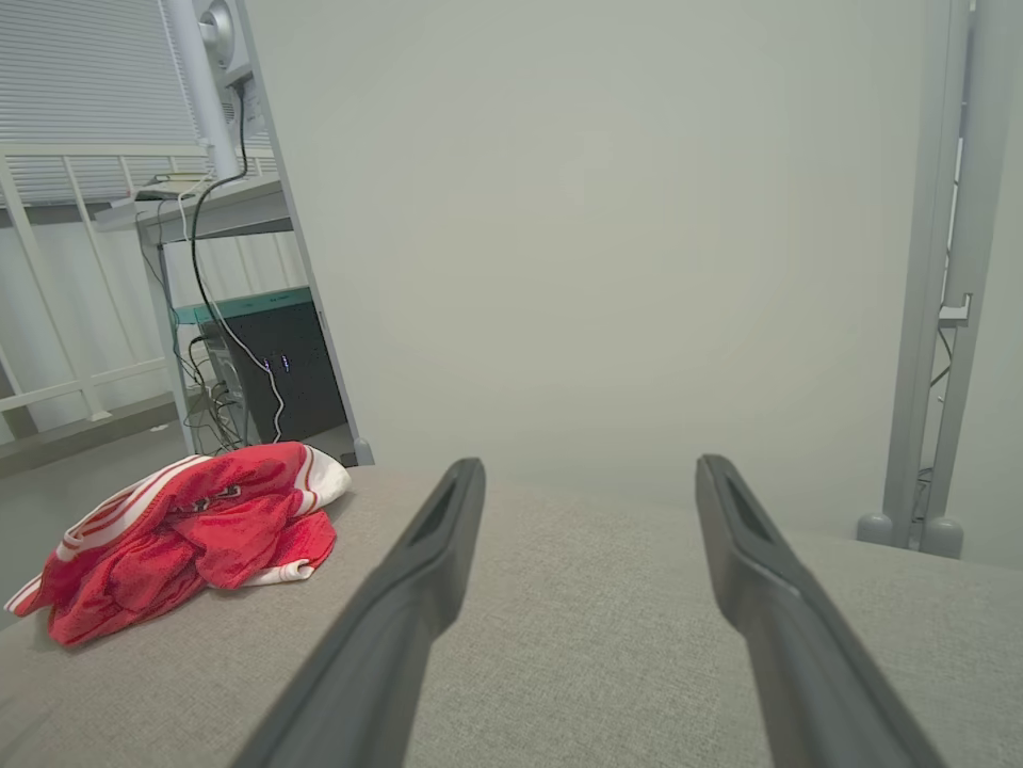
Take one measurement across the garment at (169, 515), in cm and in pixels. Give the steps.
Actual size ≈ 9.6 cm
Endpoints: (157, 471), (193, 595)
Size in the image = √((193 − 157)² + (595 − 471)²) = 129 px
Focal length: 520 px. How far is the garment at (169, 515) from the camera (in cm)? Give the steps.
Distance from the camera = focal length × actual size ÷ size in the image = 520 × 9.6 ÷ 129 = 38.7 cm
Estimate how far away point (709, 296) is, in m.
0.632
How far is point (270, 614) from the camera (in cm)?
35.1
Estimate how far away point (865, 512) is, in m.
0.621
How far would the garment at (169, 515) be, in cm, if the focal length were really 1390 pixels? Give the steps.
Distance from the camera = focal length × actual size ÷ size in the image = 1390 × 9.6 ÷ 129 = 103.4 cm
